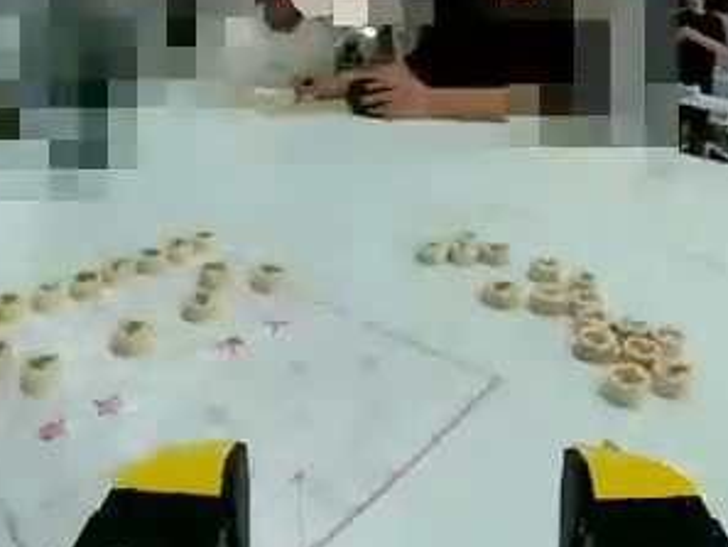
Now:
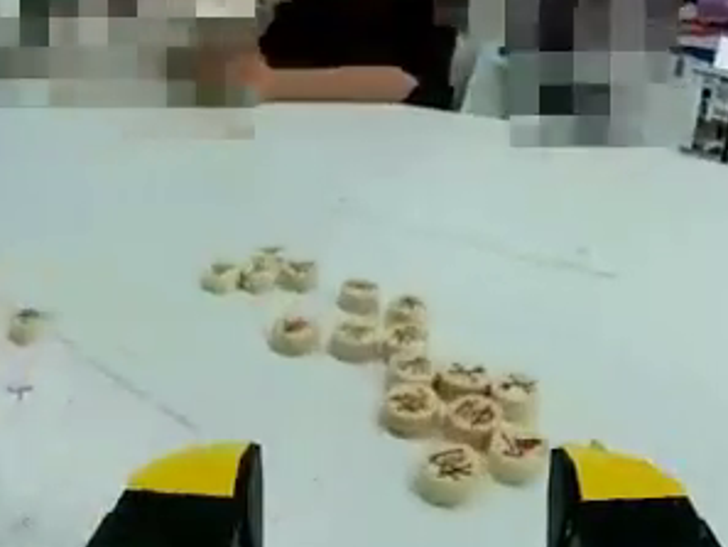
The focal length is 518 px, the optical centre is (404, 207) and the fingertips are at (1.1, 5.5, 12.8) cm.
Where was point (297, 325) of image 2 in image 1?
[505, 285]
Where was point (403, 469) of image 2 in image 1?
[591, 382]
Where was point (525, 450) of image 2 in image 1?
[677, 372]
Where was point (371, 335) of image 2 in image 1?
[559, 295]
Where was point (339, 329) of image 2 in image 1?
[534, 291]
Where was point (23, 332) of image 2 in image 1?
[267, 282]
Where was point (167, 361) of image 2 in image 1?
[401, 308]
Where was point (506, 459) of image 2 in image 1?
[664, 377]
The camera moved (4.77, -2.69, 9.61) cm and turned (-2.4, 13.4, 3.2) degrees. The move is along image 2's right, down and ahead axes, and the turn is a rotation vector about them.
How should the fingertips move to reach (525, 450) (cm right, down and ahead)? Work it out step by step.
Same point in image 1: (677, 372)
Lens distortion: significant, but it mostly cancels in the depth
Without the rotation = (677, 372) rotated by (2.4, -13.4, -3.2) degrees = (542, 324)
Parallax in y = 324 − 450 = -126 px
Pixels from centre = 324 − 207 = 117 px
Depth = (focal length × move down − pixels from centre × move ahead) / parallax = (518 × (-2.69) − 117 × 9.61) / (-126) = (-1393.42 − 1124.37) / (-126) = -2517.79 / (-126) = 20.0 cm
Right of the camera ≈ 5.2 cm
Down from the camera ≈ 10.4 cm
From the fingertips = (right, down, depth) − fingertips = (5.2, 10.4, 20.0) − (1.1, 5.5, 12.8) = (4.1, 4.9, 7.2) cm
Would closing now pinch that exact spot? no
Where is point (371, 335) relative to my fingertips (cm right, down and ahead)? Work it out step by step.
Same point in image 1: (559, 295)
Lens distortion: small
Without the rotation = (559, 295) rotated by (2.4, -13.4, -3.2) degrees = (437, 265)
Parallax in y = 265 − 335 = -70 px
Pixels from centre = 265 − 207 = 58 px
Depth = (focal length × move down − pixels from centre × move ahead) / parallax = (518 × (-2.69) − 58 × 9.61) / (-70) = (-1393.42 − 557.38) / (-70) = -1950.8 / (-70) = 27.9 cm
Right of the camera = (x − centre x) × depth / focal length = (371 − 404) × 27.9 / 518 = -1.8 cm
Down from the camera = (y − centre y) × depth / focal length = (335 − 207) × 27.9 / 518 = 6.9 cm
From the fingertips = (right, down, depth) − fingertips = (-1.8, 6.9, 27.9) − (1.1, 5.5, 12.8) = (-2.9, 1.4, 15.1) cm
Would closing now pinch that exact spot? no
